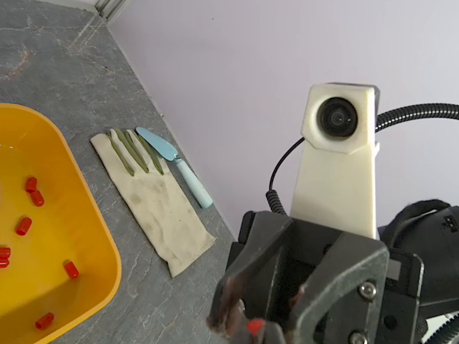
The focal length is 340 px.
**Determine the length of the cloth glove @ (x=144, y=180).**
9.8 in.

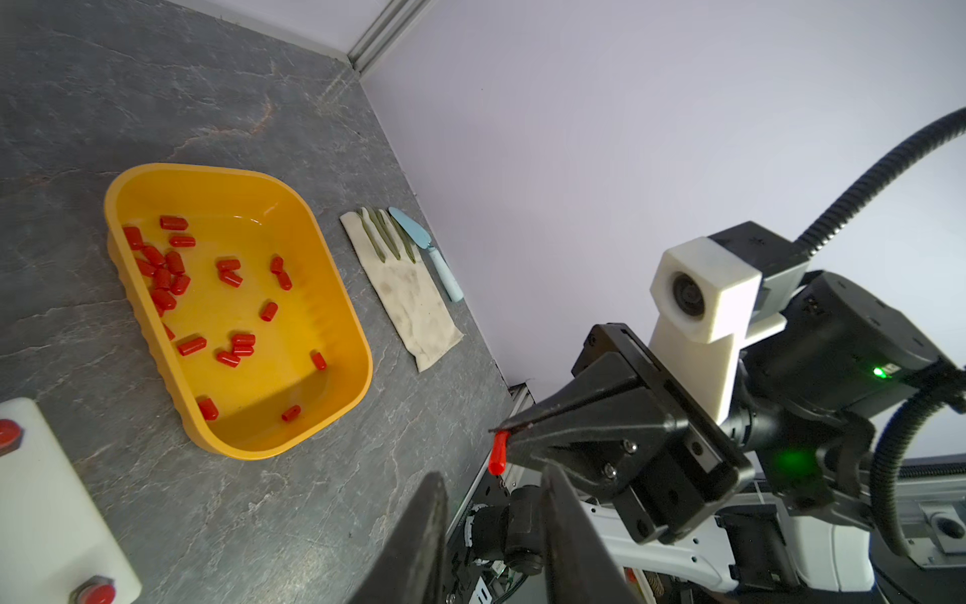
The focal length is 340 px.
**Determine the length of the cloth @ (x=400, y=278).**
10.0 in.

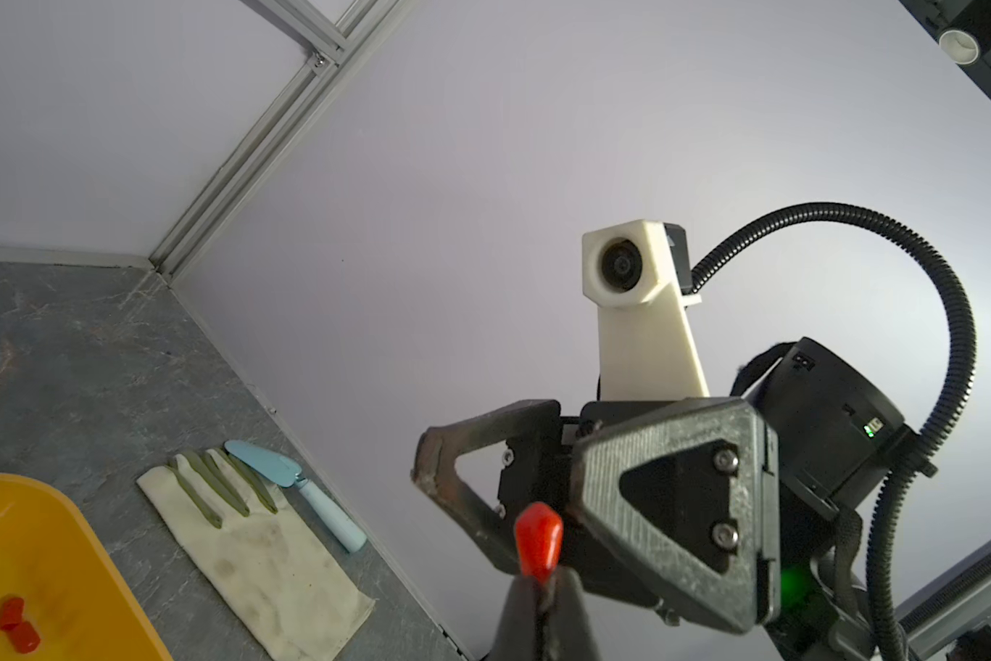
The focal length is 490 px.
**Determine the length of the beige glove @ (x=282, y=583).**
9.9 in.

